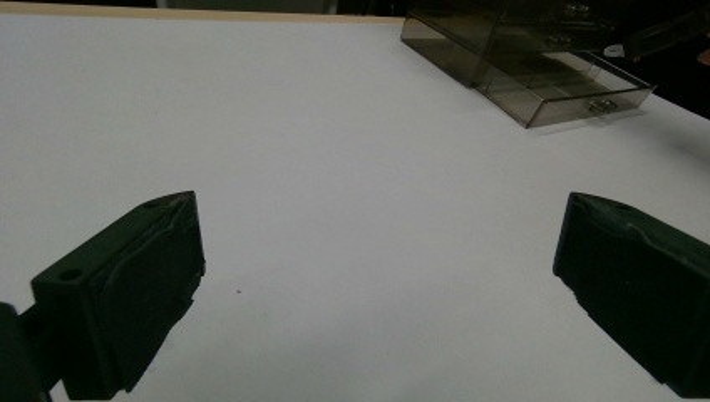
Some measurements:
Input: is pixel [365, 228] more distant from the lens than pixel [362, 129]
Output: no
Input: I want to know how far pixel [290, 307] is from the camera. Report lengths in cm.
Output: 17
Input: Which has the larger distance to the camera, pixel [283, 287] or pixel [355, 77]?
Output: pixel [355, 77]
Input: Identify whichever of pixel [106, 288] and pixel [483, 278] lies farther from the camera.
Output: pixel [483, 278]
